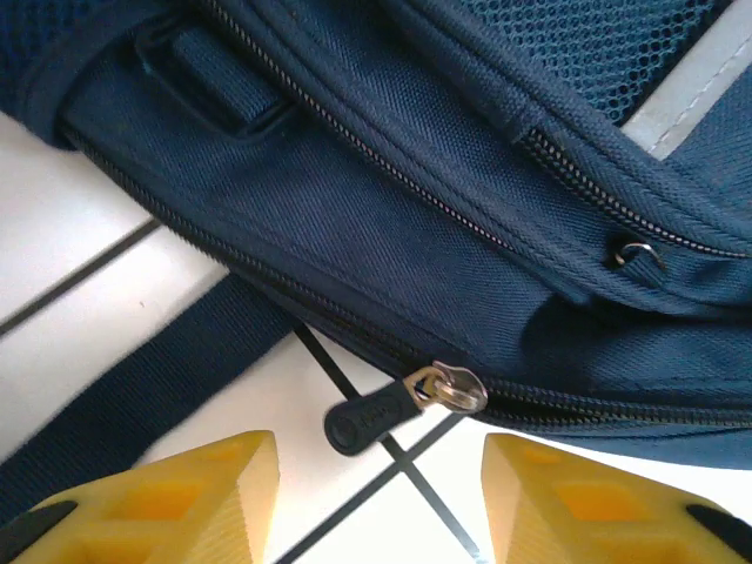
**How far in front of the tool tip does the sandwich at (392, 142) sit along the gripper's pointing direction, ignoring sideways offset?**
I can't tell, because I don't see any sandwich.

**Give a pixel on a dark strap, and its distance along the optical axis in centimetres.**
(129, 400), 12.3 cm

